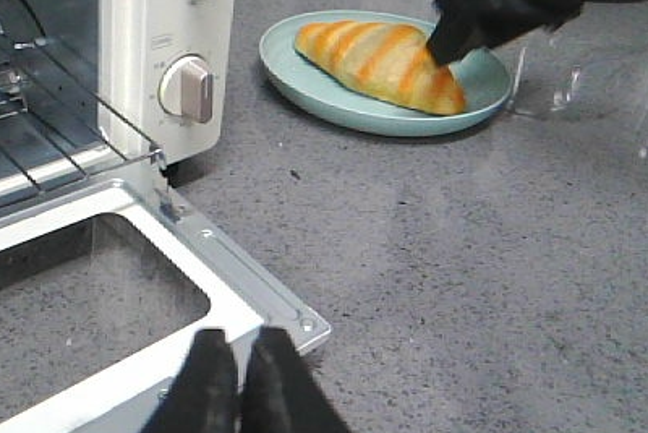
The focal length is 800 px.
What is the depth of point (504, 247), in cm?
47.6
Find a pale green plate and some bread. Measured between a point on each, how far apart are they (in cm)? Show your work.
Pale green plate: at (313, 90), depth ≈ 62.1 cm
Bread: at (381, 60), depth ≈ 60.5 cm
Difference in the image plane ≈ 5.4 cm
Depth difference = 62.1 - 60.5 = 1.6 cm
Distance = √(difference in the image plane² + depth difference²) = √(5.4² + 1.6²) = 5.6 cm
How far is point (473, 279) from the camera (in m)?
0.448
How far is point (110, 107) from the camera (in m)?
0.418
